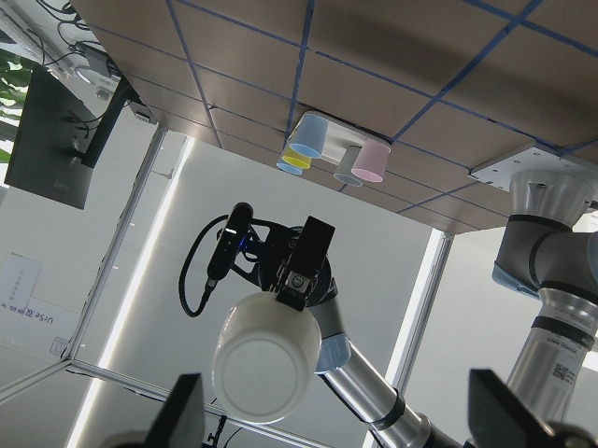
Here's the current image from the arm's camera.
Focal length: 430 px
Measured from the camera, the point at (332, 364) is 58.5 cm away.
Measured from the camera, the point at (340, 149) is 116.2 cm away.
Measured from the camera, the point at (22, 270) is 249.6 cm away.
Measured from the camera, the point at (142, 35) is 89.2 cm away.
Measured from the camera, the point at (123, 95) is 132.9 cm away.
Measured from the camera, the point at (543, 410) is 64.9 cm away.
